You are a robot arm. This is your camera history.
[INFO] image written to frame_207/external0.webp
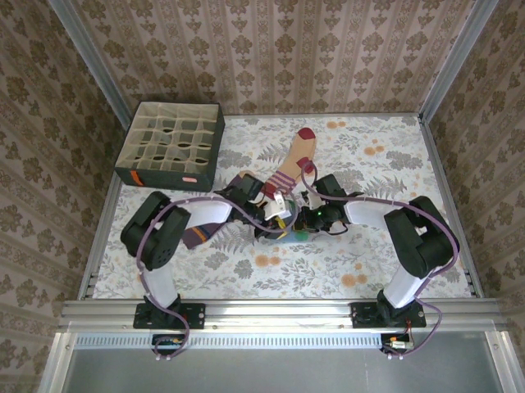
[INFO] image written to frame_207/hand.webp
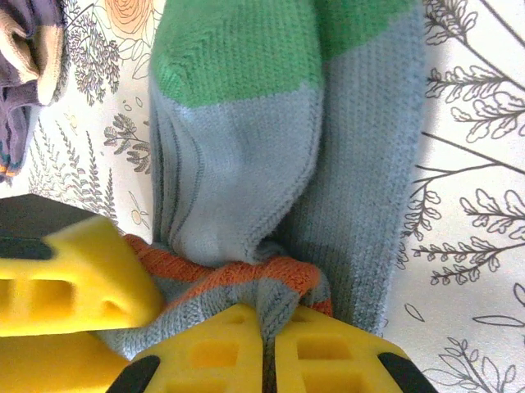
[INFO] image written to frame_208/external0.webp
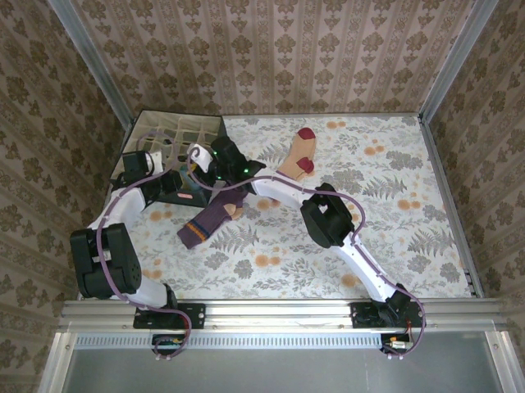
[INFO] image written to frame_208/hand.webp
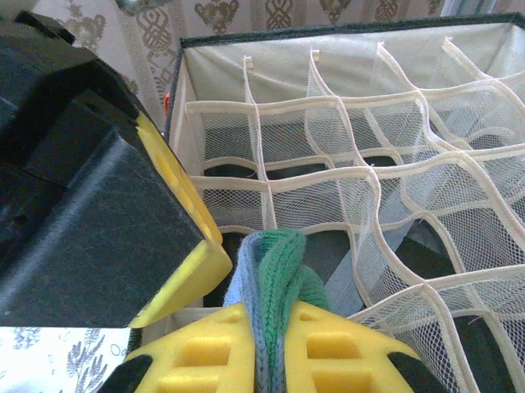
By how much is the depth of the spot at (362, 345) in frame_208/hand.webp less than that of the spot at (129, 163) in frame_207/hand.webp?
8.7 cm

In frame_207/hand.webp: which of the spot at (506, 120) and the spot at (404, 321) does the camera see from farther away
the spot at (404, 321)

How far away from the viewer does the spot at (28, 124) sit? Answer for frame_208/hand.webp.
about 6.4 cm

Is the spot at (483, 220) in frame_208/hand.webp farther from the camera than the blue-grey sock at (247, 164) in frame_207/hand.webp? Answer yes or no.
yes

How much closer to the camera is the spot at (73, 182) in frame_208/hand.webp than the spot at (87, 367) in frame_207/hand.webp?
2.5 cm

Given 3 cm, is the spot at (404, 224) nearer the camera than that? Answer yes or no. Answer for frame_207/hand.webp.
no

